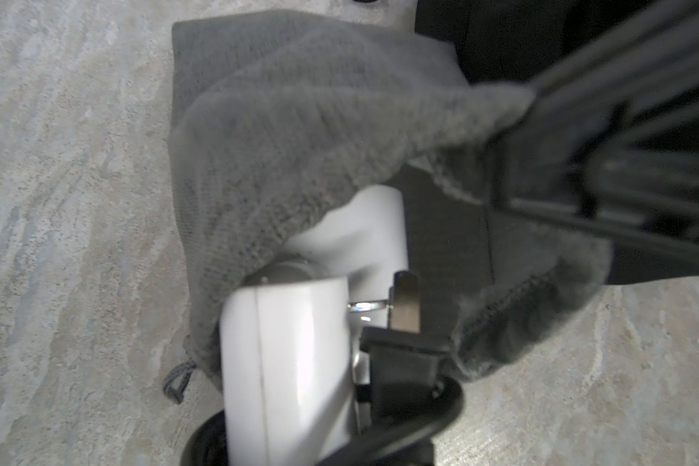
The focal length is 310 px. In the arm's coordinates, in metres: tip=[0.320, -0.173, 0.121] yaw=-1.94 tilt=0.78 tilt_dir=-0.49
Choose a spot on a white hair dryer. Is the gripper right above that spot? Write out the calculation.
White hair dryer: pixel (287, 368)
Spot straight below the gripper: (306, 428)
Error right in the picture ≈ -0.008 m
Error up in the picture ≈ 0.017 m
Picture right, in the arm's axes = (cos(yaw), sin(yaw)) = (cos(-1.94), sin(-1.94)) = (-0.361, -0.933)
Picture up, in the arm's axes = (-sin(yaw), cos(yaw)) = (0.933, -0.361)
Move = error right × picture right + error up × picture up = -0.008 × (-0.361, -0.933) + 0.017 × (0.933, -0.361) = (0.019, 0.001) m
New position = tip + move = (0.320, -0.173) + (0.019, 0.001) = (0.339, -0.172) m
Length of the move = √(0.019² + 0.001²) = 0.019 m
Lined up (within 0.02 m)? 0.019 < 0.02, so yes
